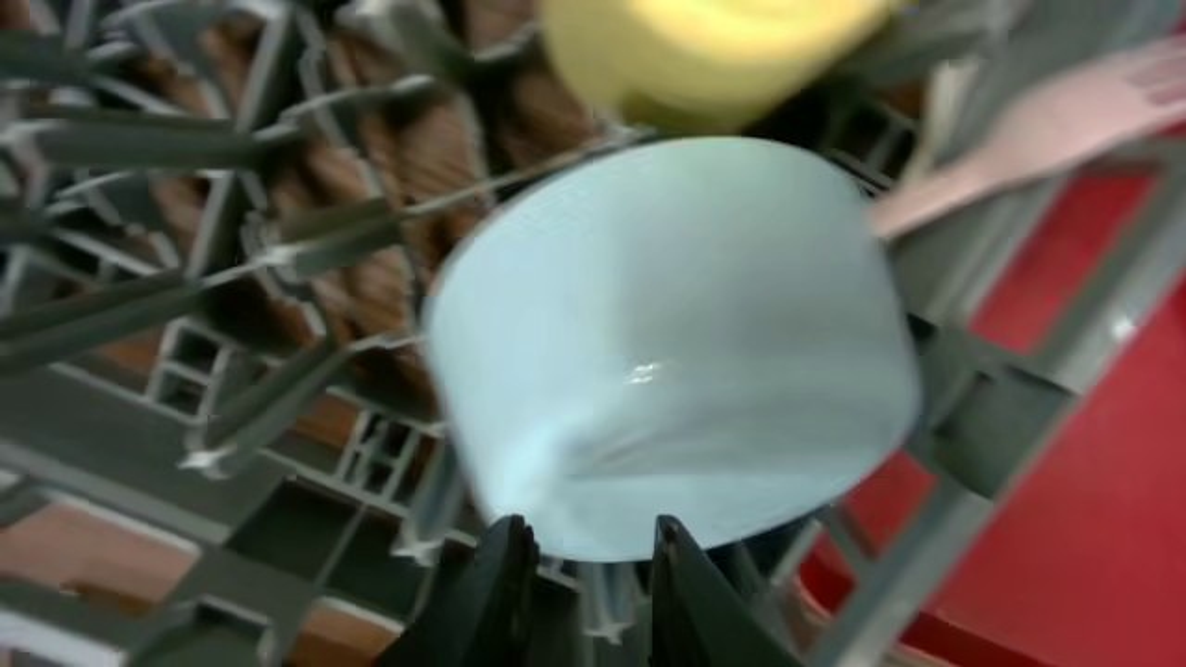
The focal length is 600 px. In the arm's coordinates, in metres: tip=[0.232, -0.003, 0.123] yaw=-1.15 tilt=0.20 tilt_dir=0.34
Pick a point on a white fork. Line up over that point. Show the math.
White fork: pixel (1094, 112)
Spot straight below the gripper: (587, 485)
Error right in the image ≈ 0.117 m
Error up in the image ≈ 0.074 m
Image right, in the arm's axes = (cos(yaw), sin(yaw)) = (cos(-1.15), sin(-1.15)) = (0.408, -0.913)
Image up, in the arm's axes = (-sin(yaw), cos(yaw)) = (0.913, 0.408)
Move = error right × image right + error up × image up = 0.117 × (0.408, -0.913) + 0.074 × (0.913, 0.408) = (0.115, -0.077) m
Goal = tip + move = (0.232, -0.003) + (0.115, -0.077) = (0.347, -0.080) m
Length of the move = √(0.115² + (-0.077)²) = 0.138 m
Lined up before the move (within 0.02 m)? 0.138 ≥ 0.02, so no
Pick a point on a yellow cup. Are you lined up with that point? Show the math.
Yellow cup: pixel (705, 45)
Spot straight below the gripper: (587, 485)
Error right in the image ≈ 0.018 m
Error up in the image ≈ 0.077 m
Image right, in the arm's axes = (cos(yaw), sin(yaw)) = (cos(-1.15), sin(-1.15)) = (0.408, -0.913)
Image up, in the arm's axes = (-sin(yaw), cos(yaw)) = (0.913, 0.408)
Move = error right × image right + error up × image up = 0.018 × (0.408, -0.913) + 0.077 × (0.913, 0.408) = (0.078, 0.015) m
Goal = tip + move = (0.232, -0.003) + (0.078, 0.015) = (0.310, 0.012) m
Length of the move = √(0.078² + 0.015²) = 0.079 m
Lined up (within 0.02 m)? 0.079 ≥ 0.02, so no
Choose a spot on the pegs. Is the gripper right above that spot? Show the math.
Pegs: pixel (612, 603)
Spot straight below the gripper: (587, 485)
Error right in the image ≈ 0.006 m
Error up in the image ≈ -0.047 m
Image right, in the arm's axes = (cos(yaw), sin(yaw)) = (cos(-1.15), sin(-1.15)) = (0.408, -0.913)
Image up, in the arm's axes = (-sin(yaw), cos(yaw)) = (0.913, 0.408)
Move = error right × image right + error up × image up = 0.006 × (0.408, -0.913) + (-0.047) × (0.913, 0.408) = (-0.040, -0.025) m
Goal = tip + move = (0.232, -0.003) + (-0.040, -0.025) = (0.192, -0.028) m
Length of the move = √((-0.040)² + (-0.025)²) = 0.047 m
Lined up (within 0.02 m)? 0.047 ≥ 0.02, so no
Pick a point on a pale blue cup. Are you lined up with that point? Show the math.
Pale blue cup: pixel (686, 352)
Spot straight below the gripper: (587, 485)
Error right in the image ≈ 0.017 m
Error up in the image ≈ 0.026 m
Image right, in the arm's axes = (cos(yaw), sin(yaw)) = (cos(-1.15), sin(-1.15)) = (0.408, -0.913)
Image up, in the arm's axes = (-sin(yaw), cos(yaw)) = (0.913, 0.408)
Move = error right × image right + error up × image up = 0.017 × (0.408, -0.913) + 0.026 × (0.913, 0.408) = (0.031, -0.005) m
Goal = tip + move = (0.232, -0.003) + (0.031, -0.005) = (0.263, -0.008) m
Length of the move = √(0.031² + (-0.005)²) = 0.031 m
Lined up (within 0.02 m)? 0.031 ≥ 0.02, so no
